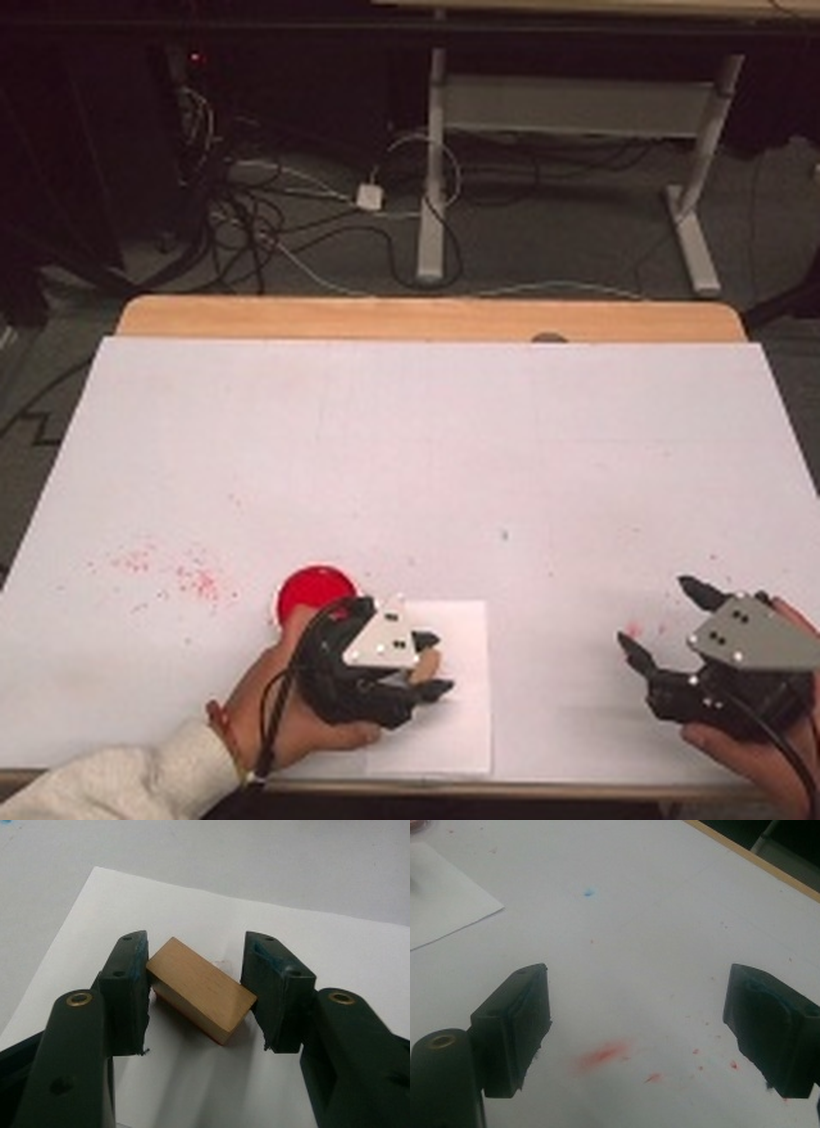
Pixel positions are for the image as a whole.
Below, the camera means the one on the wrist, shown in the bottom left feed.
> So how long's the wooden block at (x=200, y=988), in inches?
roughly 1.3 in
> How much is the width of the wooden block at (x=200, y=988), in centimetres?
roughly 1.8 cm
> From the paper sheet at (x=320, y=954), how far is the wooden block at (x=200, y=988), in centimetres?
roughly 6.3 cm
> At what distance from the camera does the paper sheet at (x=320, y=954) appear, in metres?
roughly 0.117 m
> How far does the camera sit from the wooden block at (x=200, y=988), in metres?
roughly 0.085 m
